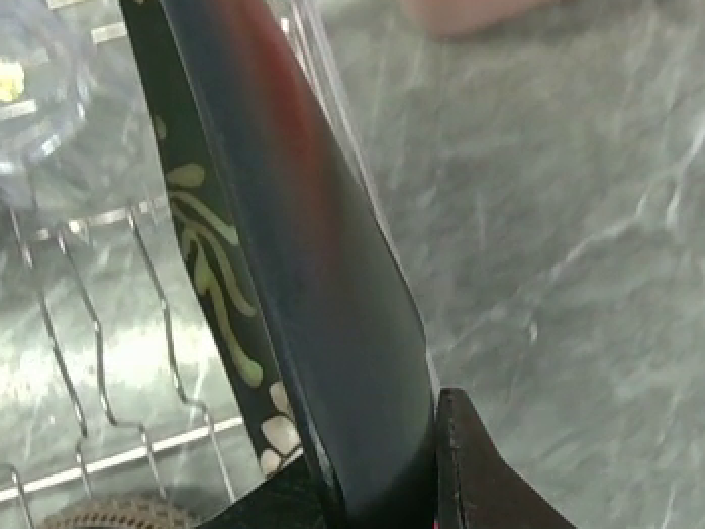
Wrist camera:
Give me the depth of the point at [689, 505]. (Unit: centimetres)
About 36.1cm
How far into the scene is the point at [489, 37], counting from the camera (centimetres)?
About 40.1cm
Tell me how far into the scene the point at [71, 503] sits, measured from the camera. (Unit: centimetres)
About 38.9cm
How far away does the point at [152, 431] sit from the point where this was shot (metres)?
About 0.390m
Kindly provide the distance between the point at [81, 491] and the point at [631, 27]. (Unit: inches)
About 13.9in
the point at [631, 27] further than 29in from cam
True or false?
False
